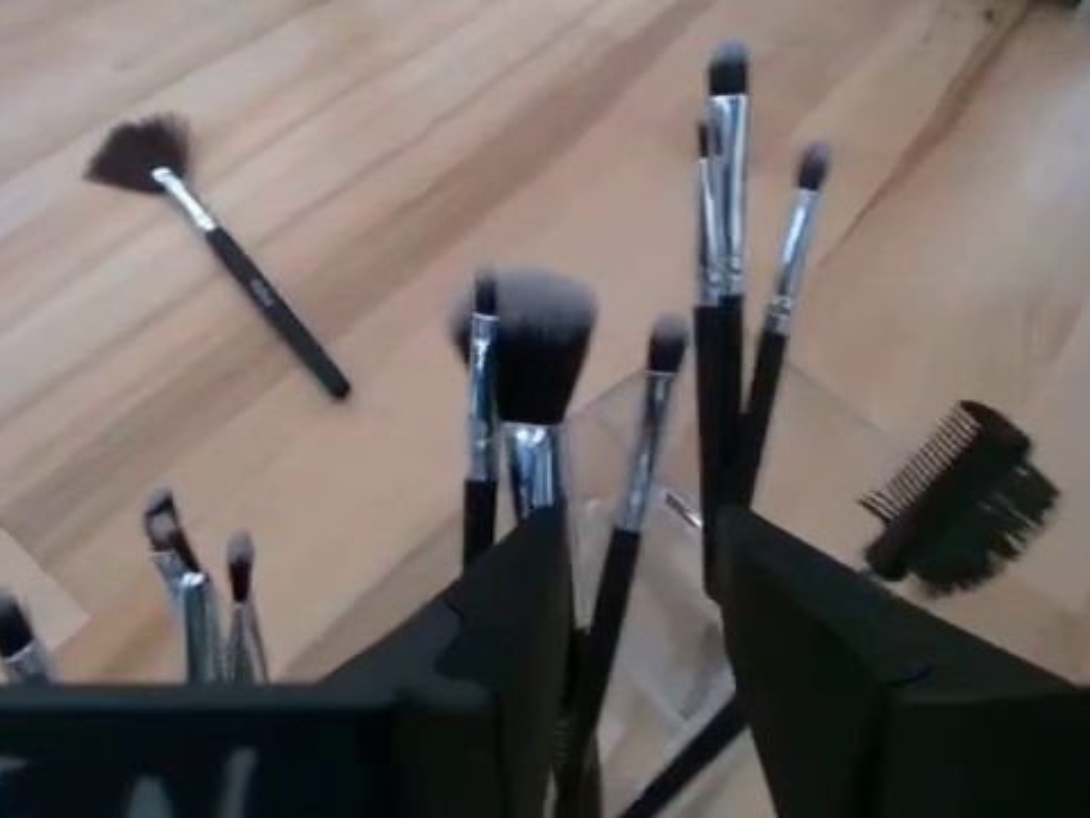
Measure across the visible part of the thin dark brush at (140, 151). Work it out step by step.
True size ≈ 3.3 cm
Edges: (101, 146), (187, 157)
Size in pixels = √((187 − 101)² + (157 − 146)²) = 87 px
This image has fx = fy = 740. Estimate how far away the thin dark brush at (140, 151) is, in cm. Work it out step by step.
Depth = focal length × true size ÷ size in pixels = 740 × 3.3 ÷ 87 = 28.1 cm
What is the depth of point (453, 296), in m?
0.265
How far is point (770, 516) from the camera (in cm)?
23.5
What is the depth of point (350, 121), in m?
0.303
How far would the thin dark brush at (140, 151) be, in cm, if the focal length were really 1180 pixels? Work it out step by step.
Depth = focal length × true size ÷ size in pixels = 1180 × 3.3 ÷ 87 = 44.8 cm
